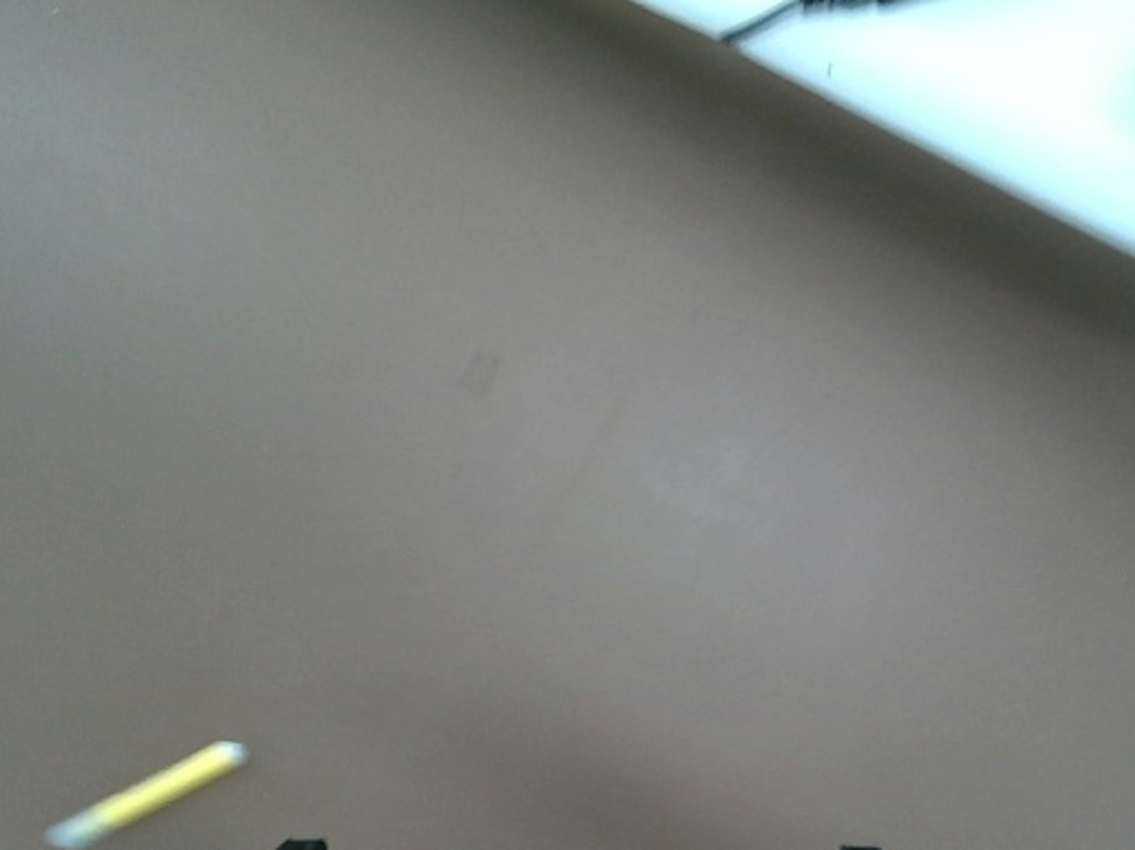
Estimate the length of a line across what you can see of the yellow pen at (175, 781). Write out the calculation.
True span ≈ 15.2 cm
Edges: (51, 846), (244, 745)
Span in pixels = √((244 - 51)² + (846 - 745)²) = 218 px
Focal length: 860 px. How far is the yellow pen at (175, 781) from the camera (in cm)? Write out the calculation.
Distance from the camera = focal length · true span / span in pixels = 860 · 15.2 / 218 = 60.0 cm
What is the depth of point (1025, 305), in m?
0.552
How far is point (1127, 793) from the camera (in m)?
0.523
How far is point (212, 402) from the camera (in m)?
0.589
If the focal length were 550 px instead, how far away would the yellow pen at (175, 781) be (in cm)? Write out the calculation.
Distance from the camera = focal length · true span / span in pixels = 550 · 15.2 / 218 = 38.3 cm
